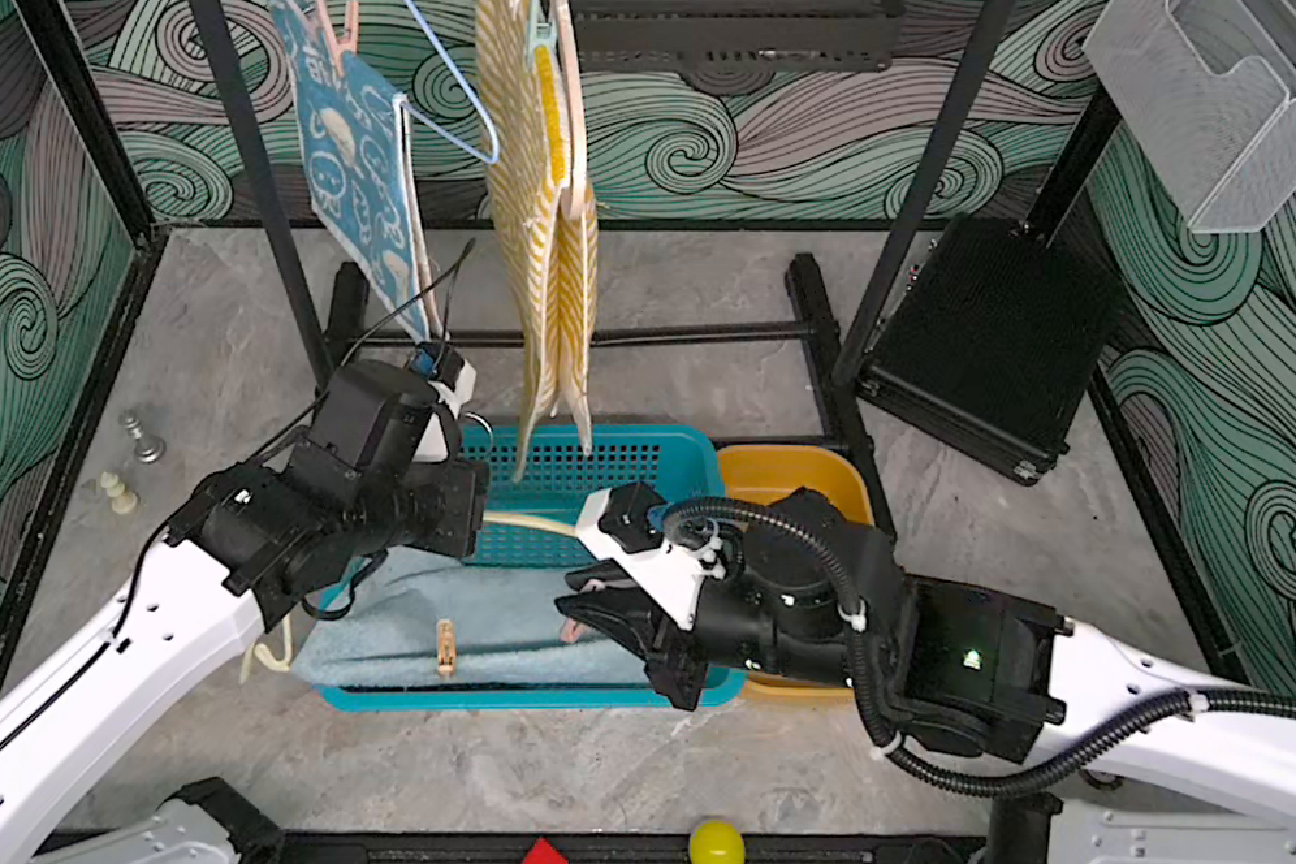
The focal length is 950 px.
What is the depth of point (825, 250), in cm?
120.6
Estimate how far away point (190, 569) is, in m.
0.494
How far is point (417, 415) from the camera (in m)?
0.581
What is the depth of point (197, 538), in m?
0.508
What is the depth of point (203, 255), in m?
1.213
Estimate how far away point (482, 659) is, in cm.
77.2
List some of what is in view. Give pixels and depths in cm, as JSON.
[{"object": "silver chess pawn", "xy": [150, 449], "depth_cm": 100.4}, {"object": "black clothes rack", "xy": [854, 344], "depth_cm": 97.6}, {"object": "yellow striped towel", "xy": [551, 251], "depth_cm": 63.2}]
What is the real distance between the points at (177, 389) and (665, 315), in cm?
57.7
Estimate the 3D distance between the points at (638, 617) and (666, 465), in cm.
37.0
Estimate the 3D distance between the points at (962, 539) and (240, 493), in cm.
74.0
